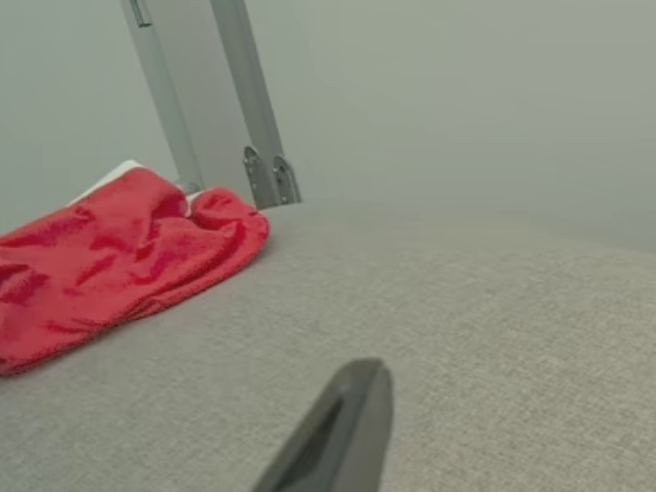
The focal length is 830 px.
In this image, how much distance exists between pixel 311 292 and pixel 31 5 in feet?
1.906

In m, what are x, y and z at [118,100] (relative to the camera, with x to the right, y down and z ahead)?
(-0.213, -0.151, 0.965)

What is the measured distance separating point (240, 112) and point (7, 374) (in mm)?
660

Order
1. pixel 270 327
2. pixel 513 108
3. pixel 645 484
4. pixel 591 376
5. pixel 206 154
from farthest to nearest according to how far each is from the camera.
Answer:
pixel 206 154 > pixel 513 108 > pixel 270 327 > pixel 591 376 > pixel 645 484

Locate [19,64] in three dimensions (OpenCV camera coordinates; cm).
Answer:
(-28.6, -17.0, 89.3)

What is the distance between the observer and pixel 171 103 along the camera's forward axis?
3.302 ft

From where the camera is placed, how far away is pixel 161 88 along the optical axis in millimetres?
995

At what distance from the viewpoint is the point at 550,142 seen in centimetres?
72.2

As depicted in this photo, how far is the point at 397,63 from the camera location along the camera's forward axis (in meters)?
0.823

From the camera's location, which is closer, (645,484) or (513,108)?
(645,484)

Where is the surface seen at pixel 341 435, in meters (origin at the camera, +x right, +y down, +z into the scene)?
(0.002, 0.021, 0.094)

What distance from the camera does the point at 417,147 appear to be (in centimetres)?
84.7

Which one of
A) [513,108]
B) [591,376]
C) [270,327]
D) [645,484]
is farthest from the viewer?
[513,108]

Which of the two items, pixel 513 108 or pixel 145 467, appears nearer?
pixel 145 467

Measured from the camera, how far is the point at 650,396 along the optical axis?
292 millimetres

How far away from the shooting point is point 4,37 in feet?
2.886

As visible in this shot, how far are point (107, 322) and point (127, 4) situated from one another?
0.590 m

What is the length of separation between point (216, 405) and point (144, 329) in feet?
0.336

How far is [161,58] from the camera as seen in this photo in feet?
3.261

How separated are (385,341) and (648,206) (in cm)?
39.1

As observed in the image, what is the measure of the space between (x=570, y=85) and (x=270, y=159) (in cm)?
45.0

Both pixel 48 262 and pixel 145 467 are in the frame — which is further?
pixel 48 262

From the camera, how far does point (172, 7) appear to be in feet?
3.265
